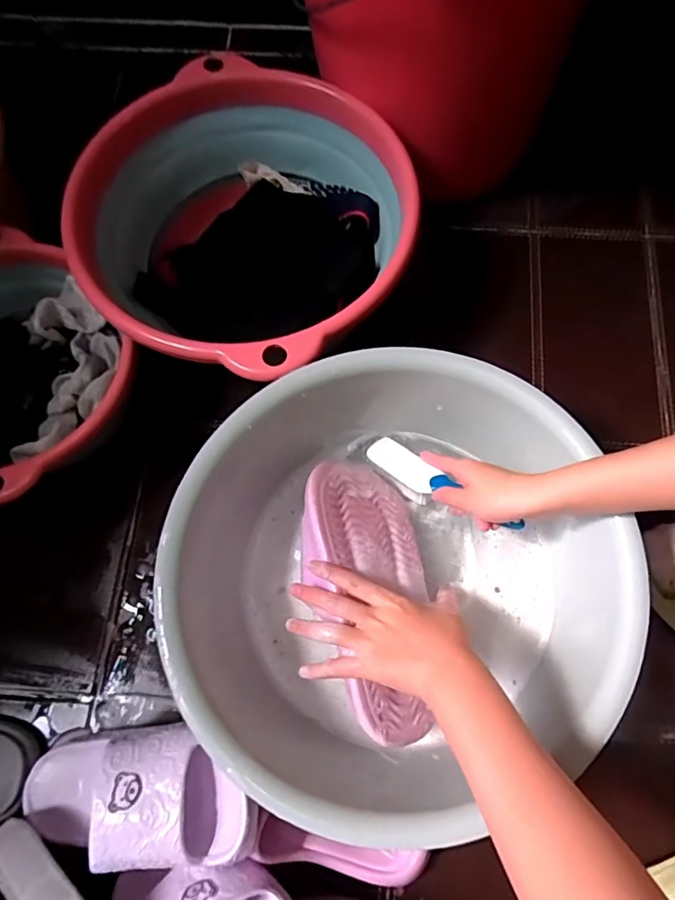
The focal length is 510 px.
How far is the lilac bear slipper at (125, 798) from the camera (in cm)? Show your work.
Opposite edges: (28, 821), (257, 806)
Real size parallel to the image plane ~ 19.3 cm
Size in the image = sqrt((257 - 28)**2 + (821 - 806)**2) = 229 px
Depth = focal length * real size / size in the image = 510 * 19.3 / 229 = 43.0 cm
